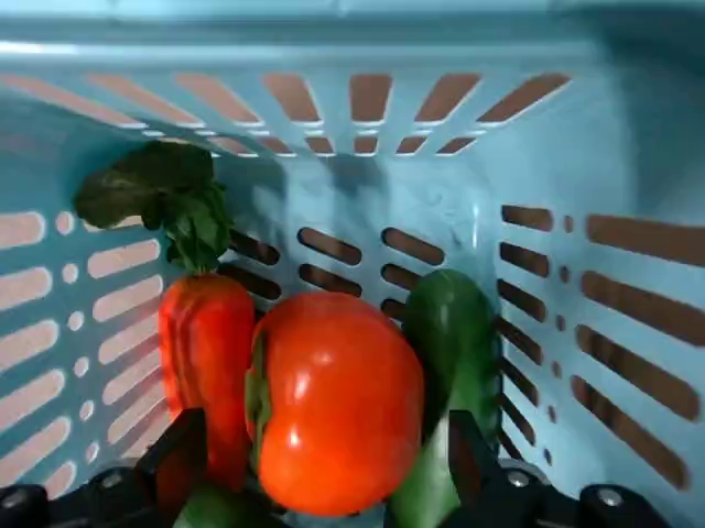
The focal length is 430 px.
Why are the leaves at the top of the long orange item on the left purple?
The leaves on that long orange item are green, not purple.
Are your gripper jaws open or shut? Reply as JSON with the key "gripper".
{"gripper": "open"}
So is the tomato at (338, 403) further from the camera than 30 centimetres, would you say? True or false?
false
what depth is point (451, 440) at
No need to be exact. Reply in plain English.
13 centimetres.
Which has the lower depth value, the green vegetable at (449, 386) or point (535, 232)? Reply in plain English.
Pretty sure it's point (535, 232).
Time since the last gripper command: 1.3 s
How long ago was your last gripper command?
1.3 seconds ago
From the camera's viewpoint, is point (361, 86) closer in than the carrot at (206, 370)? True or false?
true
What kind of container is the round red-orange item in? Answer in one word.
Basket
